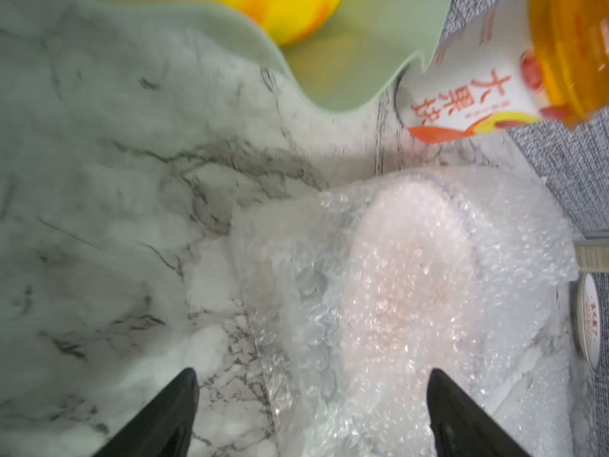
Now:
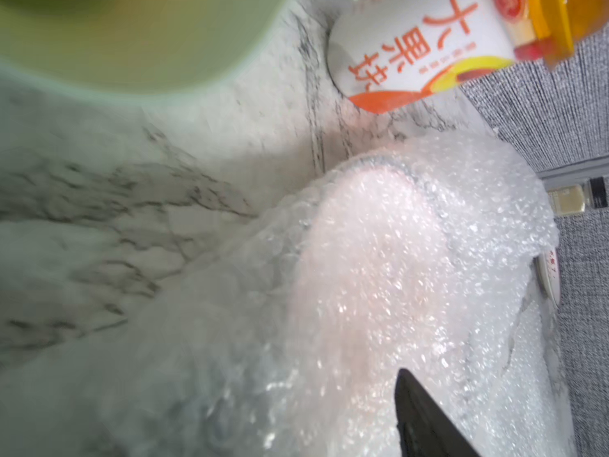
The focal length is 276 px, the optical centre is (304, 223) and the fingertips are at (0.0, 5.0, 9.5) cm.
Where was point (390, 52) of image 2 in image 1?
[444, 100]
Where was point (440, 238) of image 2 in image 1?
[467, 249]
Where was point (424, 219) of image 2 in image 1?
[454, 229]
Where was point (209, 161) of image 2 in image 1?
[311, 155]
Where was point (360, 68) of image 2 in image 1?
[420, 108]
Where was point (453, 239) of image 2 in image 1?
[478, 252]
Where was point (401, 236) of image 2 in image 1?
[433, 237]
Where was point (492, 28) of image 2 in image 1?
[521, 93]
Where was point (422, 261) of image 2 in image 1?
[448, 262]
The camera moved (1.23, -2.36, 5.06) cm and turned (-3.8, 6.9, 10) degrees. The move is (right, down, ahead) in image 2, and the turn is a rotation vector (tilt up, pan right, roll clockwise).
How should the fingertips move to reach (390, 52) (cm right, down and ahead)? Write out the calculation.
In image 1: (444, 100)
Lens distortion: small
Without the rotation = (444, 100) rotated by (3.8, -6.9, -10) degrees = (384, 64)
Disparity in y = 64 − 52 = 12 px
Pixels from centre = 64 − 223 = -159 px
Depth = (focal length × move down − pixels from centre × move ahead) ÷ disparity = (276 × (-2.36) − (-159) × 5.06) ÷ 12 = (-651.36 − (-804.54)) ÷ 12 = 153.18 ÷ 12 = 12.8 cm
Right of the camera ≈ 4.0 cm
Down from the camera ≈ -7.5 cm
Offset = (right, down, depth) − fingertips = (4.0, -7.5, 12.8) − (0.0, 5.0, 9.5) = (4.0, -12.5, 3.3) cm
Between the fingers? no
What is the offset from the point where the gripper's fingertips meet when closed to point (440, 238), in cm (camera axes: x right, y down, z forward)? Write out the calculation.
In image 1: (467, 249)
Lens distortion: small
Without the rotation = (467, 249) rotated by (3.8, -6.9, -10) degrees = (425, 206)
Disparity in y = 206 − 238 = -32 px
Pixels from centre = 206 − 223 = -17 px
Depth = (focal length × move down − pixels from centre × move ahead) ÷ disparity = (276 × (-2.36) − (-17) × 5.06) ÷ (-32) = (-651.36 − (-86.02)) ÷ (-32) = -565.34 ÷ (-32) = 17.7 cm
Right of the camera = (x − centre x) × depth ÷ focal length = (440 − 304) × 17.7 ÷ 276 = 8.7 cm
Down from the camera = (y − centre y) × depth ÷ focal length = (238 − 223) × 17.7 ÷ 276 = 1.0 cm
Offset = (right, down, depth) − fingertips = (8.7, 1.0, 17.7) − (0.0, 5.0, 9.5) = (8.7, -4.0, 8.2) cm
Between the fingers? no
